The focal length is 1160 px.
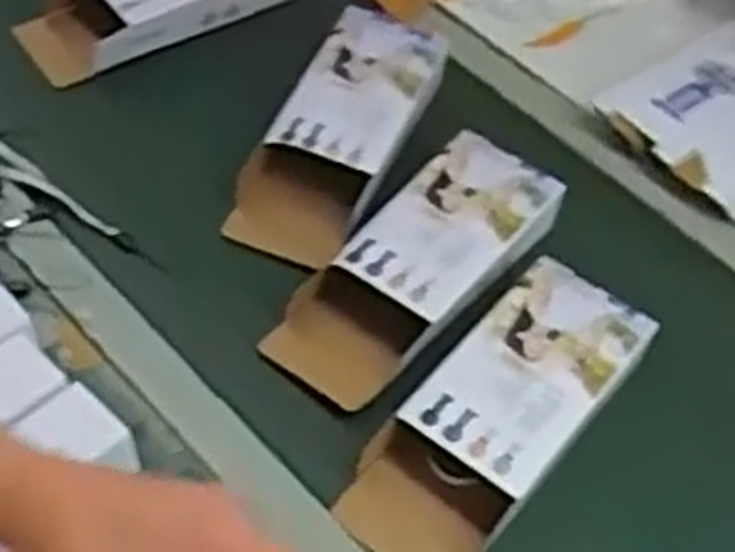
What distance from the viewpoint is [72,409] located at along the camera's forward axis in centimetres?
70.5

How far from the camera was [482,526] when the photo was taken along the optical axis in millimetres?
748

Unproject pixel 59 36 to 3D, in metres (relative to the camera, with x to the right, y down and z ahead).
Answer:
(-0.268, -0.208, 0.995)

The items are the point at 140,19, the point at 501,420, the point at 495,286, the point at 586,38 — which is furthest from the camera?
the point at 586,38

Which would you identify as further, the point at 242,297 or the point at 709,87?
the point at 709,87

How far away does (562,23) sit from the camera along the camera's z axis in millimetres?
1115

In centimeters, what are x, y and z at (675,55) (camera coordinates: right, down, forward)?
(27.6, -19.8, 105.4)

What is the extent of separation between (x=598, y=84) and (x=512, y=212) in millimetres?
209

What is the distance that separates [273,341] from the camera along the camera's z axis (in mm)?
842

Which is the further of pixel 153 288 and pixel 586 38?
pixel 586 38

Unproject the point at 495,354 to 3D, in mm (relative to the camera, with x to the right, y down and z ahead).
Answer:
(88, 54, 808)

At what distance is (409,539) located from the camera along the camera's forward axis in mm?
759

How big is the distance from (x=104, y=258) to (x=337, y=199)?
18.6 cm

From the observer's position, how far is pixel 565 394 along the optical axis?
0.790m

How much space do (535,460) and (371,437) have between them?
110mm

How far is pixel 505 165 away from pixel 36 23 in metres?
0.434

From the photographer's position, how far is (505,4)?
3.616 ft

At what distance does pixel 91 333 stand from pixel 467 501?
11.71 inches

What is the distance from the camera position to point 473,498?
2.487ft

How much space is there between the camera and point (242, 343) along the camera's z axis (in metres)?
0.852

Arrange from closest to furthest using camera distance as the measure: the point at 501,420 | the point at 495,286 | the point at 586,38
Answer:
the point at 501,420 < the point at 495,286 < the point at 586,38

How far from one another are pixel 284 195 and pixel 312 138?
0.163 feet

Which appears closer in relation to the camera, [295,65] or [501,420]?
[501,420]
